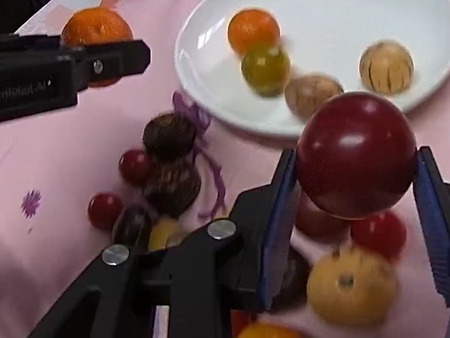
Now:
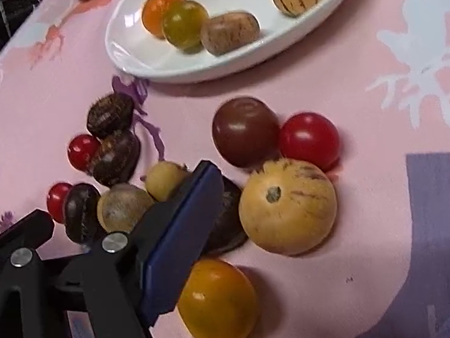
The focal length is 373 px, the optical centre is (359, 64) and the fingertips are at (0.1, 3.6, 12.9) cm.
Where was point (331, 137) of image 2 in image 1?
[401, 237]
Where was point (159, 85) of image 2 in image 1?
[226, 124]
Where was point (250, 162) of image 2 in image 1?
[320, 238]
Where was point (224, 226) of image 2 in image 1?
[288, 292]
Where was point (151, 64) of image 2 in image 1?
[219, 95]
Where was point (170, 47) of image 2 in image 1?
[244, 84]
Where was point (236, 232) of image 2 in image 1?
[300, 297]
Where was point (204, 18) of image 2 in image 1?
[289, 70]
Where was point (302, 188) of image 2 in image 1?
[373, 283]
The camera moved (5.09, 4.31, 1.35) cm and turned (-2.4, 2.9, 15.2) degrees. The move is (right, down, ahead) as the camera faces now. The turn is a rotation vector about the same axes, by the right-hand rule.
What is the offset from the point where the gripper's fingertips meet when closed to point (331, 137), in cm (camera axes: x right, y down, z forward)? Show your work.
Match in image 1: (401, 237)
Lens distortion: too large to triangulate
Depth ≈ 18.4 cm
Right of the camera = (x - centre x) * depth / focal length = (331 - 359) * 18.4 / 373 = -1.4 cm
Down from the camera = (y - centre y) * depth / focal length = (137 - 64) * 18.4 / 373 = 3.6 cm
Offset = (right, down, depth) - fingertips = (-1.4, 3.6, 18.4) - (0.1, 3.6, 12.9) = (-1.5, 0.0, 5.5) cm
If I closed now, would that point be between the fingertips? no
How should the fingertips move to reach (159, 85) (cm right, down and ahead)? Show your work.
Match in image 1: (226, 124)
Lens distortion: too large to triangulate
Depth ≈ 26.3 cm
Right of the camera ≈ -15.7 cm
Down from the camera ≈ 1.7 cm
Offset = (right, down, depth) - fingertips = (-15.7, 1.7, 26.3) - (0.1, 3.6, 12.9) = (-15.8, -1.9, 13.4) cm
If I closed now, would that point be between the fingertips? no
